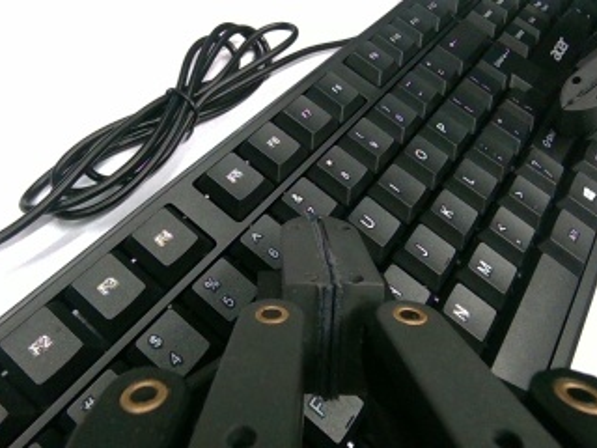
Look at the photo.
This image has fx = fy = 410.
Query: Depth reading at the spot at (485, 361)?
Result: Roughly 4.7 inches
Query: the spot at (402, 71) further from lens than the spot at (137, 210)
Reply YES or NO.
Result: YES
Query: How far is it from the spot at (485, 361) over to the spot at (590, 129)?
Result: Roughly 4.3 inches
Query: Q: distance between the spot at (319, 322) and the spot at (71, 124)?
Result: Roughly 5.0 inches
